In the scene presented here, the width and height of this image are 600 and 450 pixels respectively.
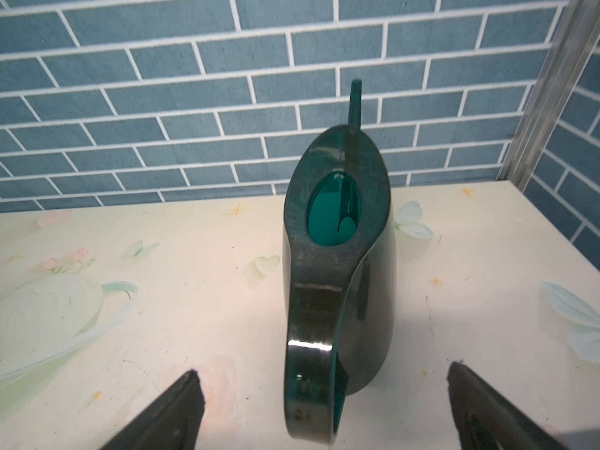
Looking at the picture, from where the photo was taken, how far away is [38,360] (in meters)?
0.282

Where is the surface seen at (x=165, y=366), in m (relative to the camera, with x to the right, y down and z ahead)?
(-0.131, 0.130, 0.255)

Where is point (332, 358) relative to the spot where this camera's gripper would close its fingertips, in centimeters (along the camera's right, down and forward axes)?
(0.7, 0.2, 1.6)

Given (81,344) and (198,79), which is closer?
(81,344)

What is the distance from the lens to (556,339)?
0.704 ft

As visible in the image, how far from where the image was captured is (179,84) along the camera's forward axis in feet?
1.272

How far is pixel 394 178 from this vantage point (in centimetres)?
45.0

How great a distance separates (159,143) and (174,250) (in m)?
0.185

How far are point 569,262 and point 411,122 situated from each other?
0.264 metres

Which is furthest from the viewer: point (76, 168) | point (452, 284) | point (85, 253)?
point (76, 168)

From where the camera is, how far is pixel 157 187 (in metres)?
0.504

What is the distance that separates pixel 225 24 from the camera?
0.337 meters

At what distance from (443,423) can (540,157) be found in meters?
0.411

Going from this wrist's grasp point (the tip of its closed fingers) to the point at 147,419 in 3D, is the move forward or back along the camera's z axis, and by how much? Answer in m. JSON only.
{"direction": "back", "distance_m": 0.017}

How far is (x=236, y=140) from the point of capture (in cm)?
42.8

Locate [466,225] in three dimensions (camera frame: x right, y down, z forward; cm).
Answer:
(23.3, 0.0, 33.6)

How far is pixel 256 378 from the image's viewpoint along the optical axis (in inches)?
9.16

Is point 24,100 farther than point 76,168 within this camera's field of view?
No

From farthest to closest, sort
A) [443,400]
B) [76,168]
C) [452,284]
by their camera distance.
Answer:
[76,168] > [452,284] > [443,400]

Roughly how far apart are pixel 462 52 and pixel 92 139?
1.919 feet

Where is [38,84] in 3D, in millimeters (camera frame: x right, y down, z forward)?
(-385, -193, 412)

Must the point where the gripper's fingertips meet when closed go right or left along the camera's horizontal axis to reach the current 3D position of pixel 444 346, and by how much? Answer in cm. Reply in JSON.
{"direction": "right", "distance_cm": 12.9}

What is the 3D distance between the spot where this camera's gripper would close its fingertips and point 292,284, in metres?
0.044

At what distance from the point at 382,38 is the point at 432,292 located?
307 millimetres

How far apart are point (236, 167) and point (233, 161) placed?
0.011 metres

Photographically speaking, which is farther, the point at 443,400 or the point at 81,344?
the point at 81,344

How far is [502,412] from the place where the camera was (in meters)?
0.058
